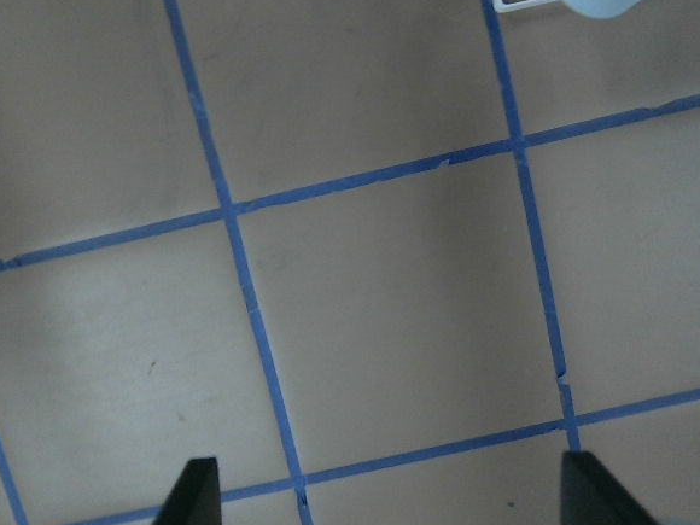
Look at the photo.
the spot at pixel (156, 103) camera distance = 17.4 in
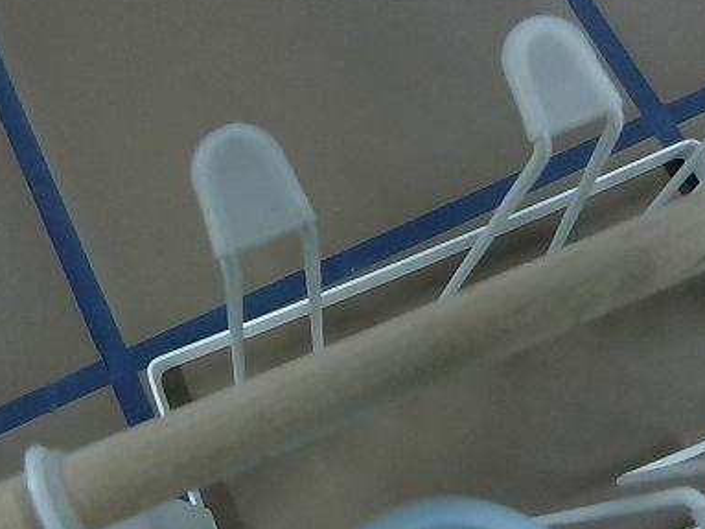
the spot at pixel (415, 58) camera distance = 14.2 in
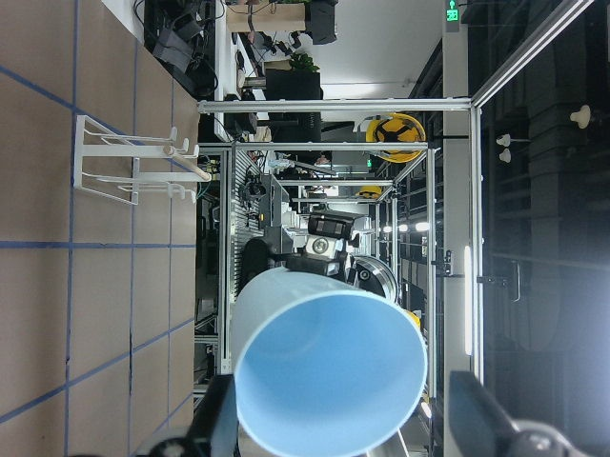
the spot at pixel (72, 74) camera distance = 30.0 in
